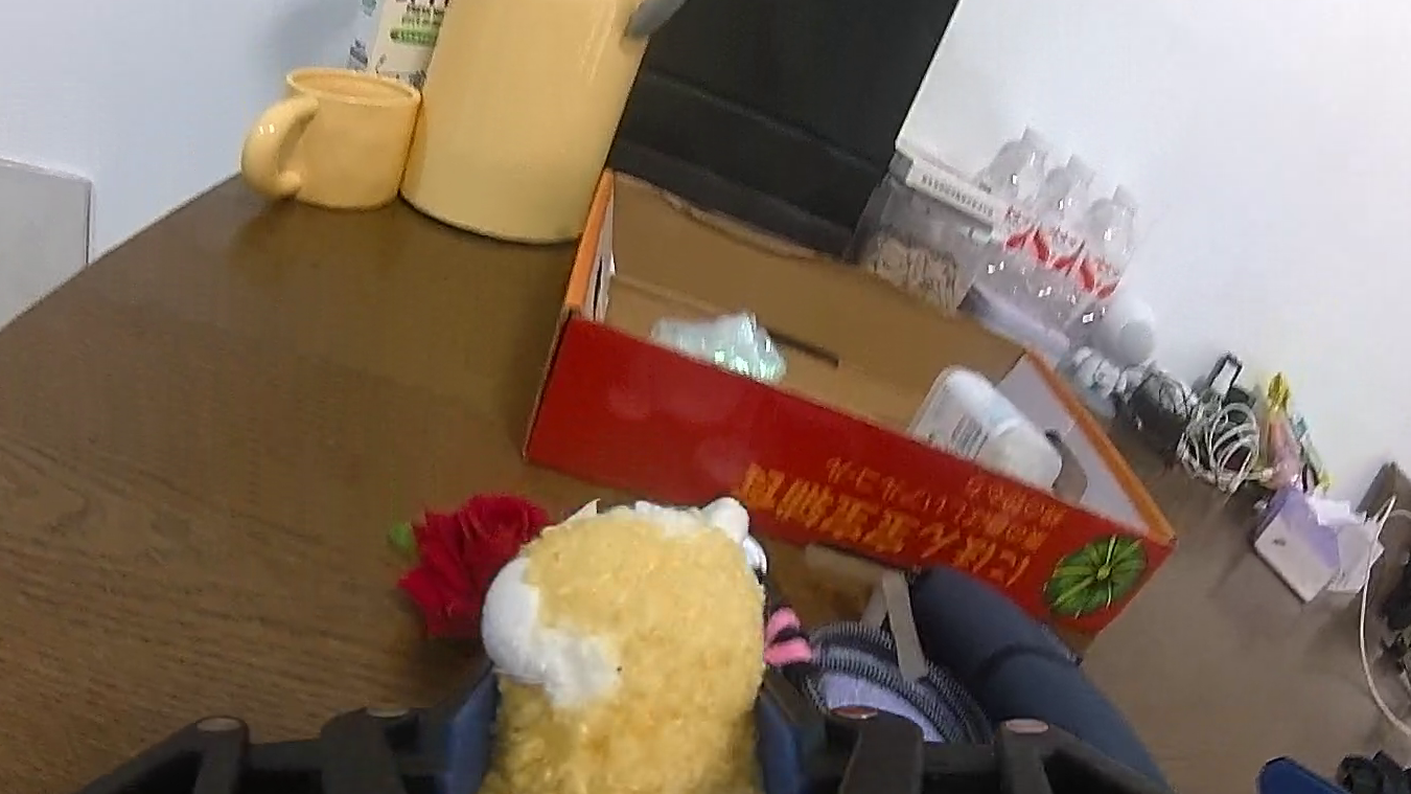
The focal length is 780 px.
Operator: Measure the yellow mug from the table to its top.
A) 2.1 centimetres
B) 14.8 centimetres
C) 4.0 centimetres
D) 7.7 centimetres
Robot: D
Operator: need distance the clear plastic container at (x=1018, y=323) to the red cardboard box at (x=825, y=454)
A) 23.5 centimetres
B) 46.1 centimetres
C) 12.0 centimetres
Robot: B
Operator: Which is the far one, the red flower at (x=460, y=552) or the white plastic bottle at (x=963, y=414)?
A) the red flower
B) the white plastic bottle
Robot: B
